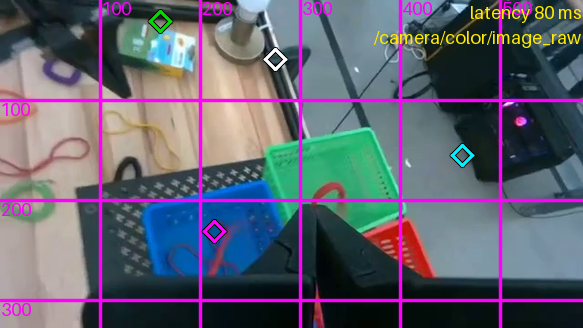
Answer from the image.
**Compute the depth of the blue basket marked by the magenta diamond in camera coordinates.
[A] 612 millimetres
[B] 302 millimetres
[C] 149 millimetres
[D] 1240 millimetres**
B

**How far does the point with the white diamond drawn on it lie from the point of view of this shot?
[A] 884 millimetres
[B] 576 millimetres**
B

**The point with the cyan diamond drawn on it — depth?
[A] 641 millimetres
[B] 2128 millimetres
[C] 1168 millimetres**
B

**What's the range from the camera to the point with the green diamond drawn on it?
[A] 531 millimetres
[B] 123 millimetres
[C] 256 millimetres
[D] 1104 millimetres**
A

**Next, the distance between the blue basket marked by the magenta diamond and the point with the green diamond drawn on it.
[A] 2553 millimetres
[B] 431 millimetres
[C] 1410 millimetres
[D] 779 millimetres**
B

